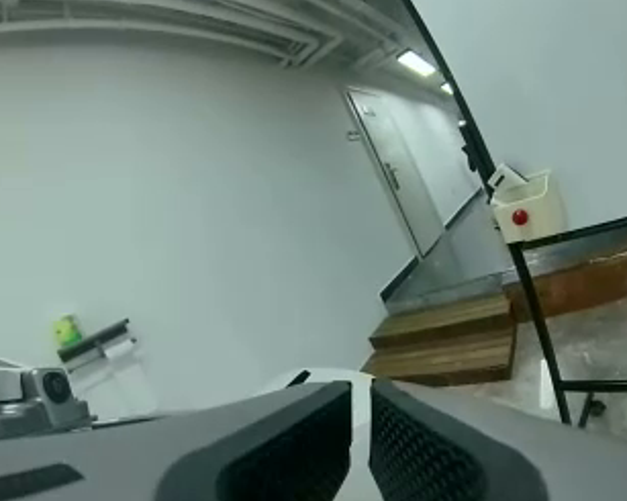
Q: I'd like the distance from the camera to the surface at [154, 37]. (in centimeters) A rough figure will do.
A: ~179 cm
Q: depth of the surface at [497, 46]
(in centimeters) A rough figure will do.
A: ~50 cm
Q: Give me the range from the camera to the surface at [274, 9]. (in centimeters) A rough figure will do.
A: ~183 cm
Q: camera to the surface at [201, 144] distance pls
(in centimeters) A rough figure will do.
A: ~187 cm
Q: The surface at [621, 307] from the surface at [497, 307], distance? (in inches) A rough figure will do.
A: ~30 in
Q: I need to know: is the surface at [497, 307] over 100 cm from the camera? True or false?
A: true
